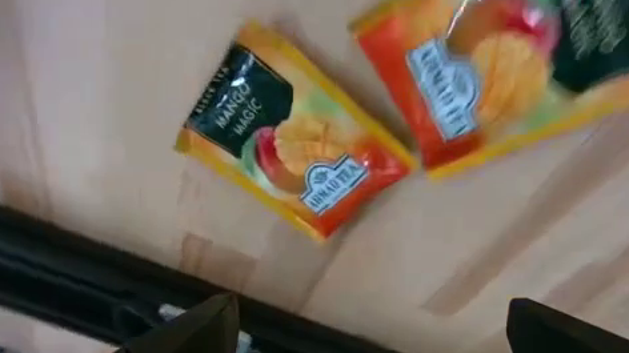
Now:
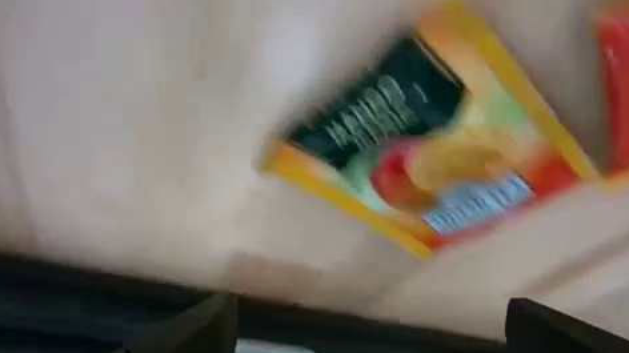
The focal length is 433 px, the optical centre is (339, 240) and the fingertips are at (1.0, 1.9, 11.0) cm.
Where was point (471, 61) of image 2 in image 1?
[287, 67]
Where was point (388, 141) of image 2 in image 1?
[253, 129]
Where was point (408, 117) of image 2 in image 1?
[263, 110]
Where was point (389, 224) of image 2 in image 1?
[284, 207]
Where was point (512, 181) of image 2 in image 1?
[352, 166]
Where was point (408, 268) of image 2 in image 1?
[320, 261]
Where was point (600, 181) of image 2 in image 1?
[423, 170]
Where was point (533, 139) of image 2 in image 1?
[354, 129]
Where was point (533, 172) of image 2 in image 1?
[365, 157]
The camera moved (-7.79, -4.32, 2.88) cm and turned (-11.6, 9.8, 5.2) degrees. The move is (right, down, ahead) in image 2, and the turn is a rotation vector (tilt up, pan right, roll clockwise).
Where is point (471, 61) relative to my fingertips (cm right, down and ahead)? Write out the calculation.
Same point in image 1: (287, 67)
Lens distortion: small
Without the rotation = (287, 67) rotated by (11.6, -9.8, -5.2) degrees = (176, -46)
Parallax in x = 176 - 471 = -295 px
Pixels from centre = 176 - 339 = -163 px
Depth = (focal length * move right - pixels from centre * move ahead) / parallax = (433 * (-7.79) - (-163) * 2.88) / (-295) = (-3373.07 - (-469.44)) / (-295) = -2903.63 / (-295) = 9.8 cm
Right of the camera = (x - centre x) * depth / focal length = (471 - 339) * 9.8 / 433 = 3.0 cm
Down from the camera = (y - centre y) * depth / focal length = (61 - 240) * 9.8 / 433 = -4.1 cm
Offset = (right, down, depth) - fingertips = (3.0, -4.1, 9.8) - (1.0, 1.9, 11.0) = (2.0, -6.0, -1.2) cm
Would closing now pinch that exact spot? no
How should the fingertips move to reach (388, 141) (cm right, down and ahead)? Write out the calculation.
Same point in image 1: (253, 129)
Lens distortion: small
Without the rotation = (253, 129) rotated by (11.6, -9.8, -5.2) degrees = (146, 33)
Parallax in x = 146 - 388 = -242 px
Pixels from centre = 146 - 339 = -193 px
Depth = (focal length * move right - pixels from centre * move ahead) / parallax = (433 * (-7.79) - (-193) * 2.88) / (-242) = (-3373.07 - (-555.84)) / (-242) = -2817.23 / (-242) = 11.6 cm
Right of the camera = (x - centre x) * depth / focal length = (388 - 339) * 11.6 / 433 = 1.3 cm
Down from the camera = (y - centre y) * depth / focal length = (141 - 240) * 11.6 / 433 = -2.7 cm
Offset = (right, down, depth) - fingertips = (1.3, -2.7, 11.6) - (1.0, 1.9, 11.0) = (0.3, -4.6, 0.6) cm
Would closing now pinch that exact spot? no
